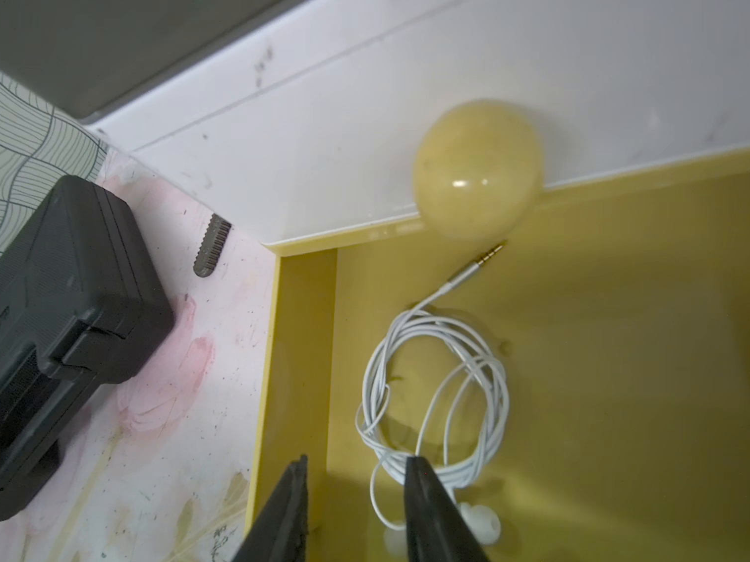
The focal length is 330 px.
Can you tell how far the flat black case at pixel 35,351 is from the camera?
24.8 cm
How far does the wired earphones at pixel 466,472 sit from the gripper fingertips?
7.1 cm
The flat black case at pixel 35,351, left or right of the fingertips, and how much?
Left by 23.9 cm
